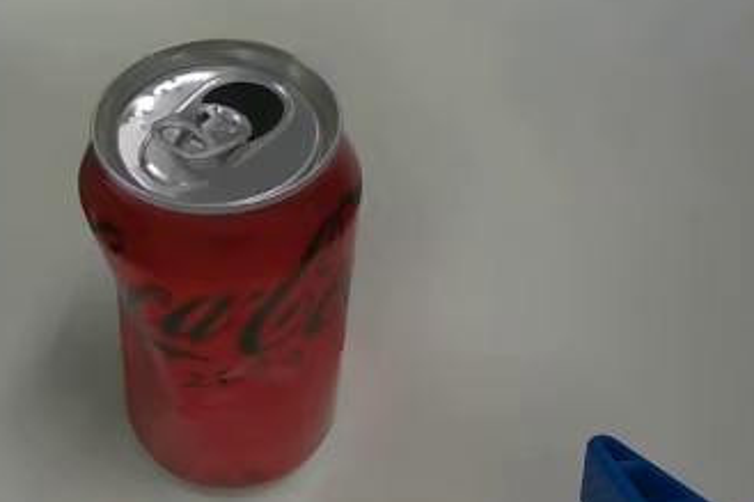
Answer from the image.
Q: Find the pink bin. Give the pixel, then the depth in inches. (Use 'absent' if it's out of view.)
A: absent
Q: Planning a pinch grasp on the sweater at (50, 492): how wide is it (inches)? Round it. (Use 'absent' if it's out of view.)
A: absent
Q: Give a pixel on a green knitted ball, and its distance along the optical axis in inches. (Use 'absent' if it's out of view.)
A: absent
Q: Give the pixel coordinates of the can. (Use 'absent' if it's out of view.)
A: (225, 262)
